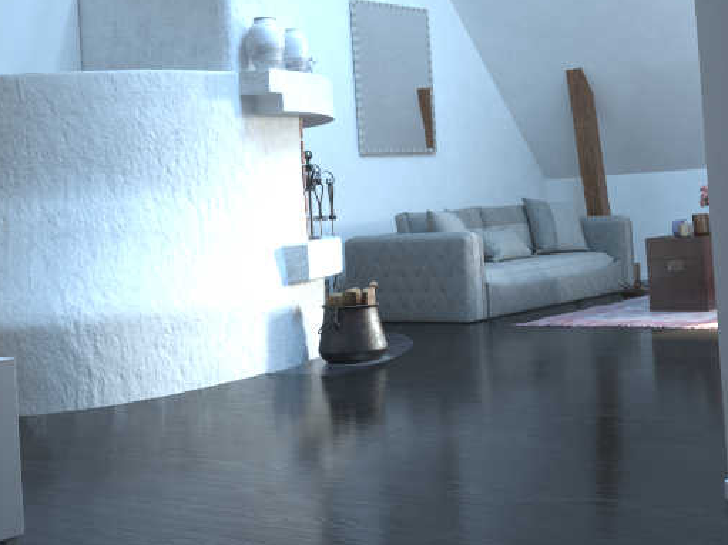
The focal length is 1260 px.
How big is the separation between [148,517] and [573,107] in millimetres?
7579

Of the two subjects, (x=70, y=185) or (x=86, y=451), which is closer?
(x=86, y=451)

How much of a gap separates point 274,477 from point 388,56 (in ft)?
20.4

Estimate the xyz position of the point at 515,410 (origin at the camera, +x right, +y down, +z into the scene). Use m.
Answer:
(0.60, 0.54, 5.03)

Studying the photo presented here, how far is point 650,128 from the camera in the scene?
1062cm

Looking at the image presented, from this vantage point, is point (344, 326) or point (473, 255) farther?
point (473, 255)

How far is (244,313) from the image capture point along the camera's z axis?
6.57 meters

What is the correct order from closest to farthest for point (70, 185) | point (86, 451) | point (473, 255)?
point (86, 451)
point (70, 185)
point (473, 255)

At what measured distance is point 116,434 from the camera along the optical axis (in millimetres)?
5149

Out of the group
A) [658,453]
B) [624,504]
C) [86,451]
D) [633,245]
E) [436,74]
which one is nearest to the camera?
[624,504]

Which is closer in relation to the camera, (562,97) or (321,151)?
(321,151)

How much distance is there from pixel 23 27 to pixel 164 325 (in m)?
2.12

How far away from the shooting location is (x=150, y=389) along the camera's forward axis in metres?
6.07

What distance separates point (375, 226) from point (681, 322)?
288 centimetres

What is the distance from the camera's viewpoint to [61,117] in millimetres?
6208

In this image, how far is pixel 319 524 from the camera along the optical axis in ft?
11.5

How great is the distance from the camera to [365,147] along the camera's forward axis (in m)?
9.63

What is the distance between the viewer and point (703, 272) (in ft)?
26.8

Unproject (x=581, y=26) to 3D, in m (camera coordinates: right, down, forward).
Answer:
(1.78, -2.01, 10.13)

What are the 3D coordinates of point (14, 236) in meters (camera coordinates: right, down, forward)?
(-1.65, -0.17, 6.09)

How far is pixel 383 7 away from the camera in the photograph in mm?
9827

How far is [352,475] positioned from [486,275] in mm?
4820

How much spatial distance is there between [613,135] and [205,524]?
7.96 metres
